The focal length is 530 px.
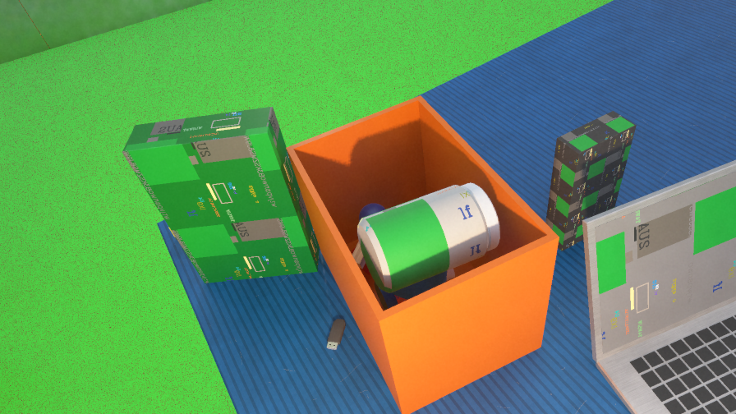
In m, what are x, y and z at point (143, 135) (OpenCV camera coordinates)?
(-0.283, -0.090, 0.665)

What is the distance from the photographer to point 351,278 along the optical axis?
1.855ft

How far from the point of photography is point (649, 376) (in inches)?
24.60

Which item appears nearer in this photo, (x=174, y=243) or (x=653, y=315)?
(x=653, y=315)

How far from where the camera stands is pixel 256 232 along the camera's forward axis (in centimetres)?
75.7

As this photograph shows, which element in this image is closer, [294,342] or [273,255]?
[294,342]

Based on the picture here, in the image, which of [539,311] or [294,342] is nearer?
[539,311]

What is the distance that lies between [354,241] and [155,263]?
1.42 m

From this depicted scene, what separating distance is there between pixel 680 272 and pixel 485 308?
0.836 ft

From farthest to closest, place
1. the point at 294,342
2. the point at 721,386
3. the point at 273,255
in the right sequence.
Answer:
the point at 273,255
the point at 294,342
the point at 721,386

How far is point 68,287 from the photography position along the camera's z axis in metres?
2.00

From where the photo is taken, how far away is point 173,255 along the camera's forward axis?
2.944ft

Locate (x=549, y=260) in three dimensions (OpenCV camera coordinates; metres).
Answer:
(0.190, 0.056, 0.551)

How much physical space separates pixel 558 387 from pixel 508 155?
43.2cm

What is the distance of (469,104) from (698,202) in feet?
1.78

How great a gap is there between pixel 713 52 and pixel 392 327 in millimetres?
968

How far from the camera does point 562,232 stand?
2.489 feet

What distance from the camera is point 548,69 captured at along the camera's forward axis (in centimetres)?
110.8

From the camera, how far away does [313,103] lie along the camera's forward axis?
2.61 meters

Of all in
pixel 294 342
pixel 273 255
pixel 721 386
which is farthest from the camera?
pixel 273 255

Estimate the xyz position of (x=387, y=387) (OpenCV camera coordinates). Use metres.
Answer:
(0.025, 0.232, 0.678)

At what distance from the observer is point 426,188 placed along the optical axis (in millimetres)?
846

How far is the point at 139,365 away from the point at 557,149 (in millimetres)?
1545
